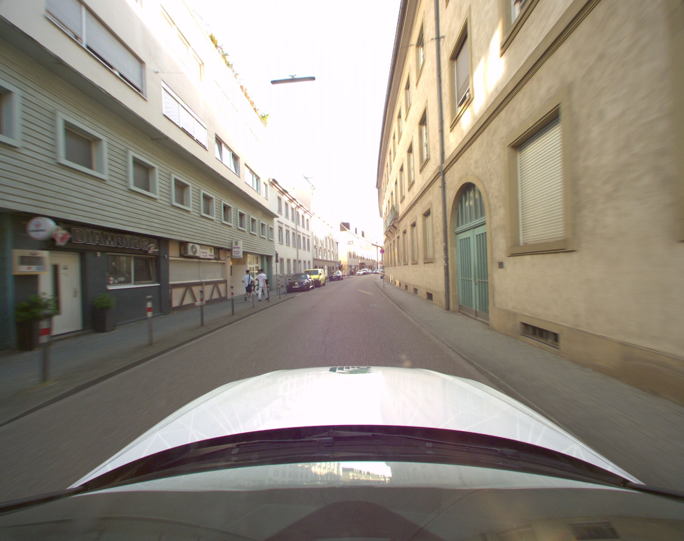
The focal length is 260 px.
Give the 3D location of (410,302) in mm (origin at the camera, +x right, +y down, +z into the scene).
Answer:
(2773, 1412, 11126)

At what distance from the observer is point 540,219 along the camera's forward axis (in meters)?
4.69

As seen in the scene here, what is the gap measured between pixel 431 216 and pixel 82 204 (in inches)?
429

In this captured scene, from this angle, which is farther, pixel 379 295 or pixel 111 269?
pixel 379 295

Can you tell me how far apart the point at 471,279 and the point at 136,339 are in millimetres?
9123

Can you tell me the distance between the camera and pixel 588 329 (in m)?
3.55

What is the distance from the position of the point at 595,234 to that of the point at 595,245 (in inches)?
5.9

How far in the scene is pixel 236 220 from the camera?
1547 centimetres

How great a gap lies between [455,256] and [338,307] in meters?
4.84

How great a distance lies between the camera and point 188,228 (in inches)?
429

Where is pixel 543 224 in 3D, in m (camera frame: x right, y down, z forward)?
(3.55, -0.80, 4.62)

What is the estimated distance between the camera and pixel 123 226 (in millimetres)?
7722

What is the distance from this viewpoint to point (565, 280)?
3.93 metres

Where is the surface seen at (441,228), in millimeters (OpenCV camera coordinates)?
(3447, -1454, 9283)

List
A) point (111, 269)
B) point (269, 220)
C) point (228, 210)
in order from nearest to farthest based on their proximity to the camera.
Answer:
point (111, 269), point (228, 210), point (269, 220)

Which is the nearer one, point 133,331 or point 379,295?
point 133,331

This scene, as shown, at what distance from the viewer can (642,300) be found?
2.86 metres

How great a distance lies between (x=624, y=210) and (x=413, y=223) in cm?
1123

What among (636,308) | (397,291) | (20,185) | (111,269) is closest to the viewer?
(636,308)

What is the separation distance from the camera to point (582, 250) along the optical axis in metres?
3.61

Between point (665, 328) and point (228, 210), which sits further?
point (228, 210)

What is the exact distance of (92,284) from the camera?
7.05 m

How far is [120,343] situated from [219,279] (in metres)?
8.49
